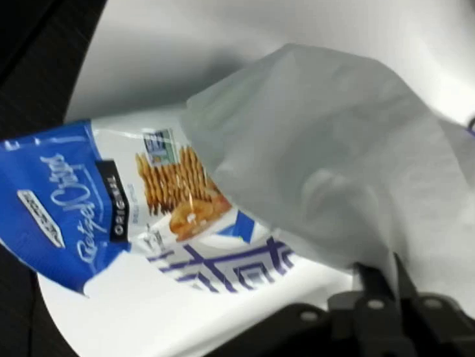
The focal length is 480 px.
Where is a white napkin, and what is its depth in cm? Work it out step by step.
Pixel: (329, 152)
Endpoints: (302, 255), (419, 98)
Size in the image = √((419 - 302)² + (255 - 98)²) = 196 px
Physical size ≈ 7.1 cm
Depth = focal length · physical size / size in the image = 480 · 7.1 / 196 = 17.4 cm
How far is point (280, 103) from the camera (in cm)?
17.8
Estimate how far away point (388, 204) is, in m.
0.16
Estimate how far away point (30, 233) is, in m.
0.30
